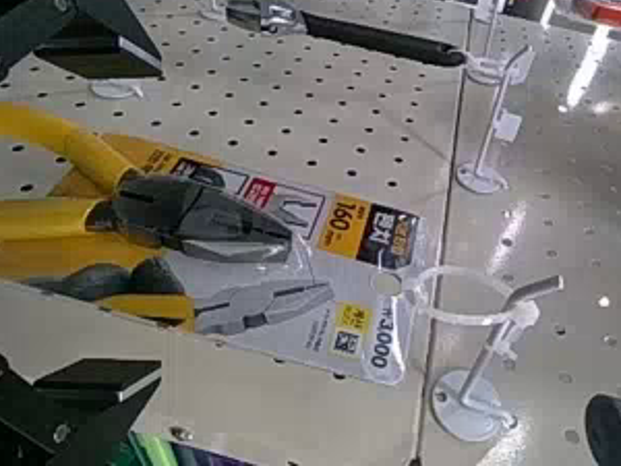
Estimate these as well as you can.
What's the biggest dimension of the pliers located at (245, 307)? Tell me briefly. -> That's around 4.2 cm.
